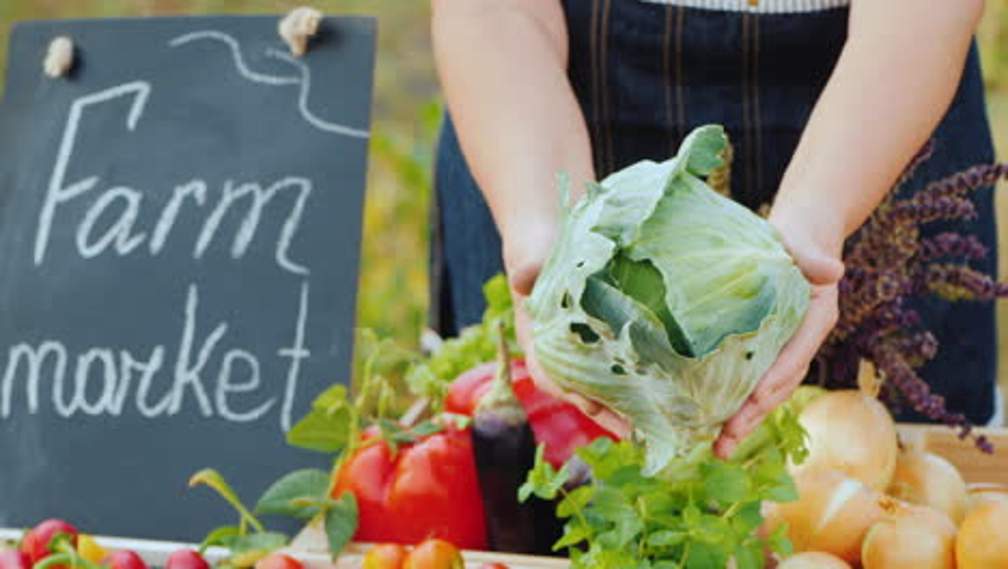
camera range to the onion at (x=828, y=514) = 1.004 metres
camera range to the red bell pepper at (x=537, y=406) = 1.114 metres
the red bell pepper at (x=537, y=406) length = 0.105 metres
